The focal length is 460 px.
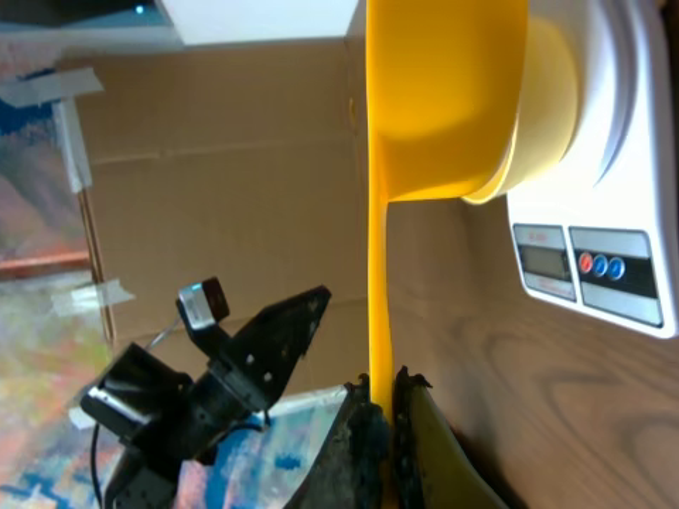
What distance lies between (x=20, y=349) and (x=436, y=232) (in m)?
0.93

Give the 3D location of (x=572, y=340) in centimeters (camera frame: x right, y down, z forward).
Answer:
(18.0, 6.6, 34.2)

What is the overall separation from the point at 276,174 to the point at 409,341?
1.562ft

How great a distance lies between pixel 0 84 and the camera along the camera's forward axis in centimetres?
96.6

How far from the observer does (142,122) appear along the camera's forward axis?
999 millimetres

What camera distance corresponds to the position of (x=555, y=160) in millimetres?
258

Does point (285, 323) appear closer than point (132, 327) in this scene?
Yes

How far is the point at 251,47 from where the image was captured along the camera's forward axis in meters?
1.01

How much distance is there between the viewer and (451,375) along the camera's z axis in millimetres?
641

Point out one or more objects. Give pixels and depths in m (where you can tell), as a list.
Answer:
- bowl (559,85): 0.231 m
- scoop (434,99)

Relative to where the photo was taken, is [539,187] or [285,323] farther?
[285,323]

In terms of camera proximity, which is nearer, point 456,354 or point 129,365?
point 129,365

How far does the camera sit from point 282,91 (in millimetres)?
1028

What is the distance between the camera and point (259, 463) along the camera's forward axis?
3.612 ft

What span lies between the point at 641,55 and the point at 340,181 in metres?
0.86

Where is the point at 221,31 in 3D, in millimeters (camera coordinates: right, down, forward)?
(-241, -458, 957)

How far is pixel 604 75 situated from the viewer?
0.22m

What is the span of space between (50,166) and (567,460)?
1064 mm
